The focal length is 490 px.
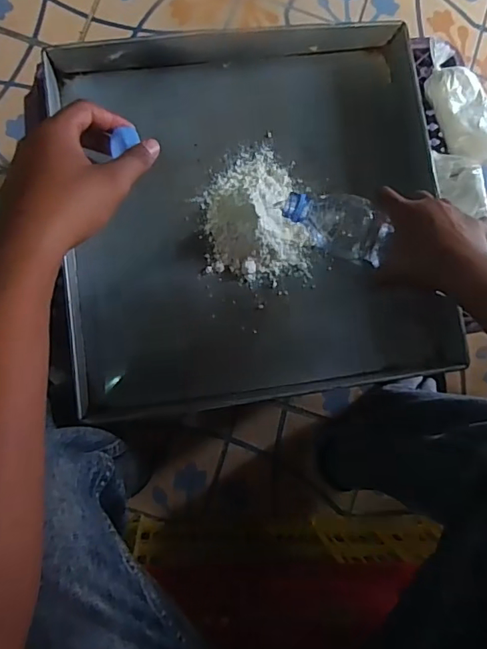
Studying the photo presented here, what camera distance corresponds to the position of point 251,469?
889 mm

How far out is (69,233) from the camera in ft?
1.048

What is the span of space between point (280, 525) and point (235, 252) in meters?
0.512

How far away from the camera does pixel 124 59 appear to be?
2.010 ft

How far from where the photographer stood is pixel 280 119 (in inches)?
24.99

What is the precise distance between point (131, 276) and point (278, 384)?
0.756 ft

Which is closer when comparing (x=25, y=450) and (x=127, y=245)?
(x=25, y=450)

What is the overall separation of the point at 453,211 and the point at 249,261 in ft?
0.817

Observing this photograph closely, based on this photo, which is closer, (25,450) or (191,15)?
(25,450)

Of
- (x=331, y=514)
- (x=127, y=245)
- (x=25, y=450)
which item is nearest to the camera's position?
(x=25, y=450)

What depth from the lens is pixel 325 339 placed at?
64.5cm

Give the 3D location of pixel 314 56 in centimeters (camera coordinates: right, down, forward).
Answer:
(9.5, -36.1, 63.1)

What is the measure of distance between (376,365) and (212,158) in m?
0.345

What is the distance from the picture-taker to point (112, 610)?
1.262ft

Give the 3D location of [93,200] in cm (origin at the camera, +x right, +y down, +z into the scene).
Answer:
(-10.4, -8.7, 32.7)

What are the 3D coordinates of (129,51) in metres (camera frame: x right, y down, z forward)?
(-0.151, -0.361, 0.610)

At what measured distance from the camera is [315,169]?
0.644 metres

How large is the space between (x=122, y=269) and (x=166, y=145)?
6.65 inches

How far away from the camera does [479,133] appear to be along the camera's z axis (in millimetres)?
626

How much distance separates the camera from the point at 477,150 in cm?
63.7

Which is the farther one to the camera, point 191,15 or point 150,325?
point 191,15

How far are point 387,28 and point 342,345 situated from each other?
42.4cm

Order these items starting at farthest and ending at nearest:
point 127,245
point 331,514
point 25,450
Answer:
1. point 331,514
2. point 127,245
3. point 25,450
